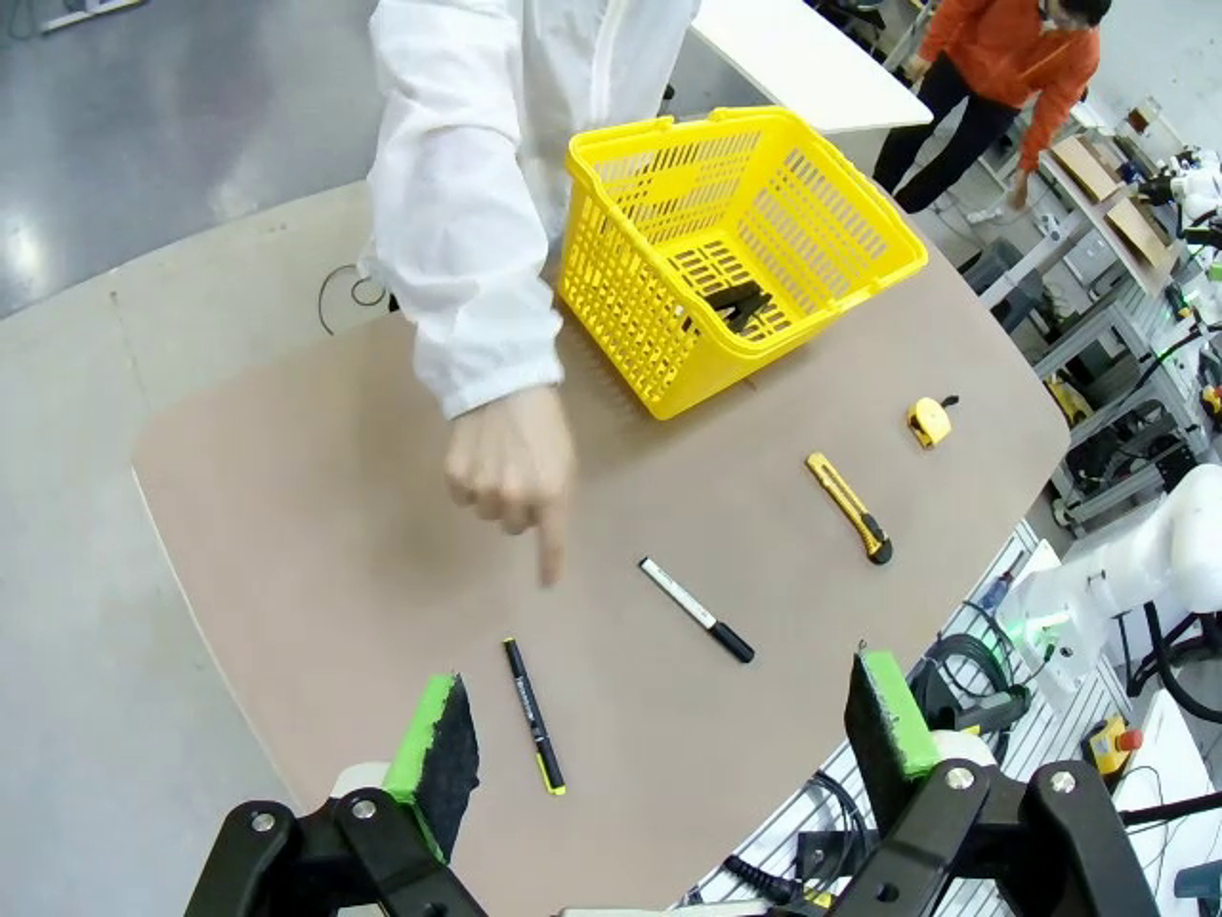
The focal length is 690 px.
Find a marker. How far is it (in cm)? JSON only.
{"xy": [694, 612], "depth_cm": 61.2}
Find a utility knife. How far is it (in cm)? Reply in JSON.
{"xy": [850, 509], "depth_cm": 72.4}
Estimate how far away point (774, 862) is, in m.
0.677
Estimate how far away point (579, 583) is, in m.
0.595
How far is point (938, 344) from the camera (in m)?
0.931
